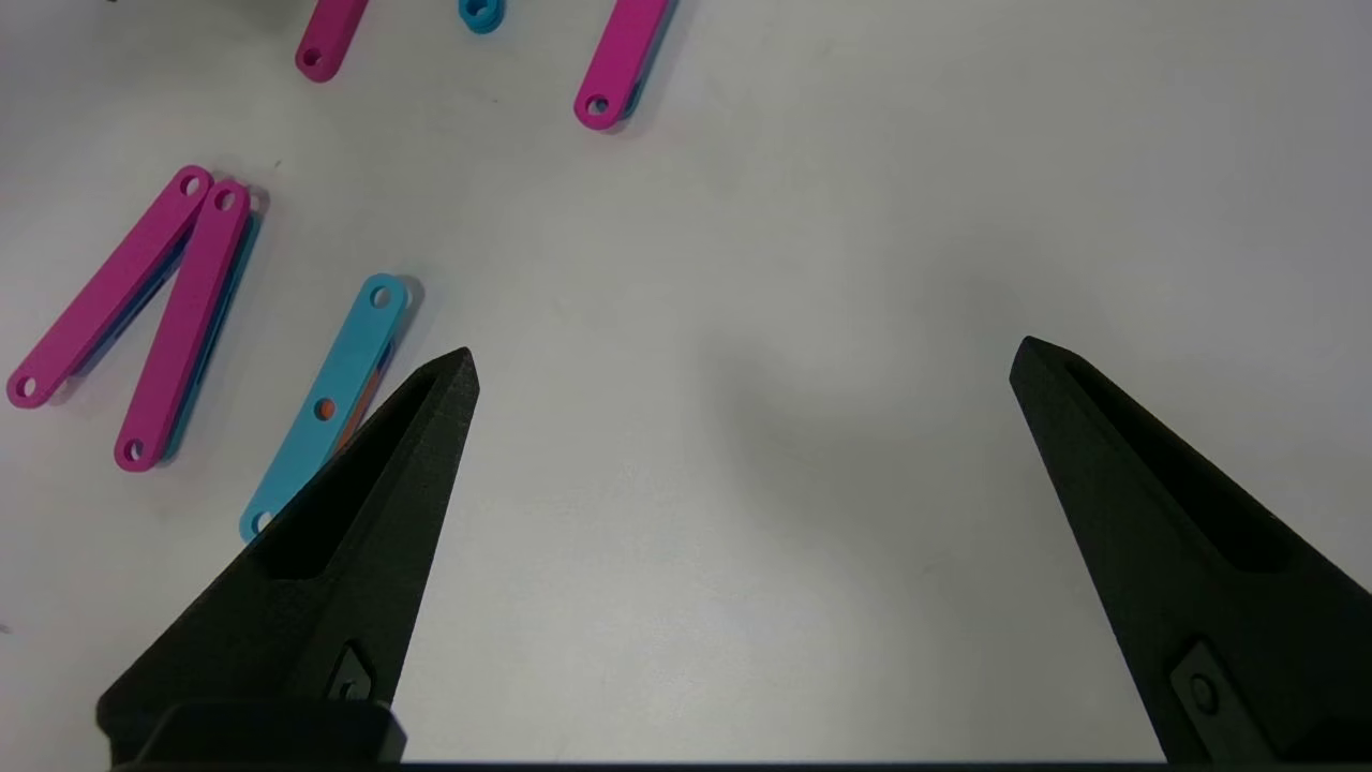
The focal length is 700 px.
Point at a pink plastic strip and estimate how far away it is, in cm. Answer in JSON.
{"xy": [211, 248], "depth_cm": 29.6}
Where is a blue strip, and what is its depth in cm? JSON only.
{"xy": [359, 355], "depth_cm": 27.8}
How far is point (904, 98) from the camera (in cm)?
27.4
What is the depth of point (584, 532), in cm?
26.4
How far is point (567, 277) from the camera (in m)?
0.282
